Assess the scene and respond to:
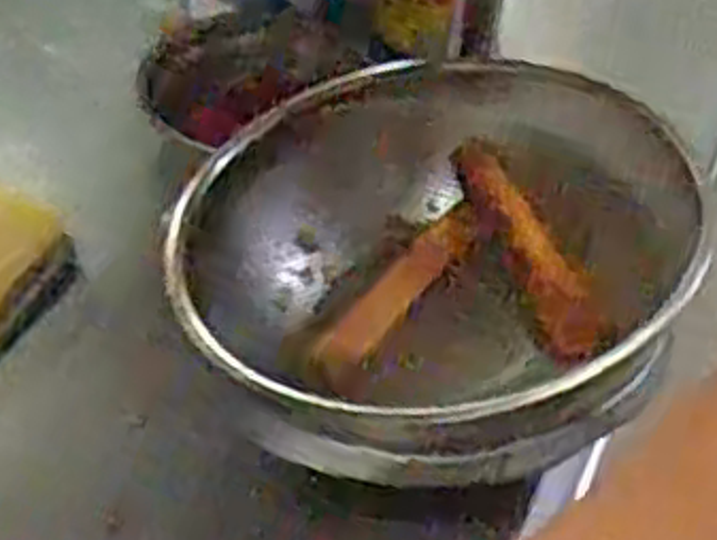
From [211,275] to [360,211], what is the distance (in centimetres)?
9.6

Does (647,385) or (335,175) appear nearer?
(647,385)

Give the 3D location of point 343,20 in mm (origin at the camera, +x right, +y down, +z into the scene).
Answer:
(-10, -174, 873)

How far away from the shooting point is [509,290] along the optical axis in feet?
2.269

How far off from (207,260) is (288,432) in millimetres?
166

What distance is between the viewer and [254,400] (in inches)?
23.23

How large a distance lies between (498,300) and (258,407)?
6.59 inches

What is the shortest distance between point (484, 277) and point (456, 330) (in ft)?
0.111

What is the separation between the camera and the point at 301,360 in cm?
70.1

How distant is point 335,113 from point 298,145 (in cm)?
2.8

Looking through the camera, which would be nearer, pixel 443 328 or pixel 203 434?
pixel 203 434

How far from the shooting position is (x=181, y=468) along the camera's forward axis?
1.964 ft

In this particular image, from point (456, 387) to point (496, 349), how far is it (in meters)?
0.031

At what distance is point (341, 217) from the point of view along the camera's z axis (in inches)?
28.81

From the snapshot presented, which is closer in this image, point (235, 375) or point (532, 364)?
point (235, 375)

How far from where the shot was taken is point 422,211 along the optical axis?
0.729m

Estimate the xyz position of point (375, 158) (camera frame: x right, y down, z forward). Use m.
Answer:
(0.010, -0.065, 0.731)

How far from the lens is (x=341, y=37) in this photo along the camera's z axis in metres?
0.882

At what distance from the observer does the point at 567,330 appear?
0.684m

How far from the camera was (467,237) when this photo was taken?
0.703 metres

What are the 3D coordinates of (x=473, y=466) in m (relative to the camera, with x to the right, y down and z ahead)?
(0.053, 0.090, 0.565)
